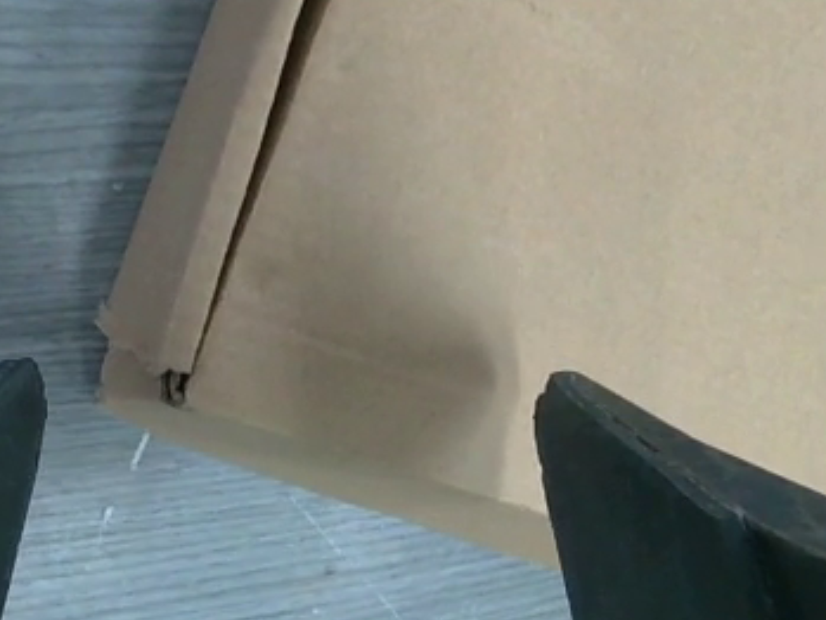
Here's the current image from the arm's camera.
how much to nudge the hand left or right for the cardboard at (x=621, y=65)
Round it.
About 6 cm to the right.

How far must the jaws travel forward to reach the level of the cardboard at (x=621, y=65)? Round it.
5 cm more.

